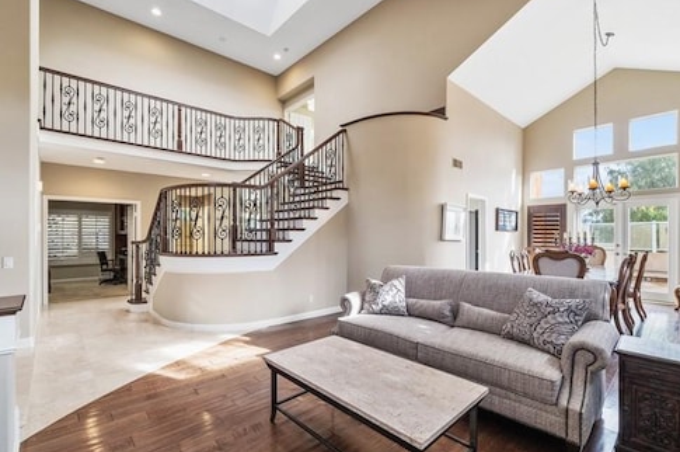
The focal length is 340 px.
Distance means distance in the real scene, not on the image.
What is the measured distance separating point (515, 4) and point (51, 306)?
31.1 feet

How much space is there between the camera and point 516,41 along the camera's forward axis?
19.2 feet

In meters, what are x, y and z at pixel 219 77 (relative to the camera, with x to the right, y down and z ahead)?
(-3.03, -3.63, 8.34)

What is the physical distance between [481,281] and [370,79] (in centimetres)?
516

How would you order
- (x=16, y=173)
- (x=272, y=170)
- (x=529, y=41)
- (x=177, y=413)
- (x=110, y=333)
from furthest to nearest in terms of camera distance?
(x=272, y=170) → (x=529, y=41) → (x=110, y=333) → (x=16, y=173) → (x=177, y=413)

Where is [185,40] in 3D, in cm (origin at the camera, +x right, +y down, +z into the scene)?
(-361, -427, 777)

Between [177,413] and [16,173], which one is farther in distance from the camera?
[16,173]

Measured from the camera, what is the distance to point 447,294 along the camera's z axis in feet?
11.5

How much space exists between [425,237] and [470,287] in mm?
2191

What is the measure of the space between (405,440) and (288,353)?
1182 millimetres

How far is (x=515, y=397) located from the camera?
2.27m

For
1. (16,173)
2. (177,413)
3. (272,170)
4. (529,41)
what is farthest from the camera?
(272,170)

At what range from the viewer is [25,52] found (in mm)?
3433

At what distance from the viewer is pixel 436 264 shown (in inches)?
223

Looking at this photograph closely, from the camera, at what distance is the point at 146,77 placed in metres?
7.24

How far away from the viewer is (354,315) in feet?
11.9

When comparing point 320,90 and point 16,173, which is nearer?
point 16,173

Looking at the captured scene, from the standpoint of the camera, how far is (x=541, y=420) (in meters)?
2.15

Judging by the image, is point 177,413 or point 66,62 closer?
point 177,413

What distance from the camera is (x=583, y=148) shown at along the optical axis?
7780 mm

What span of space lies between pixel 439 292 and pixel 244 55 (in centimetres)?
771

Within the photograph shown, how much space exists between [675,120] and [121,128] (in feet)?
34.3

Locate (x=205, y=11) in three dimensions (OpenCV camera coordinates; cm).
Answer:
(-277, -430, 686)
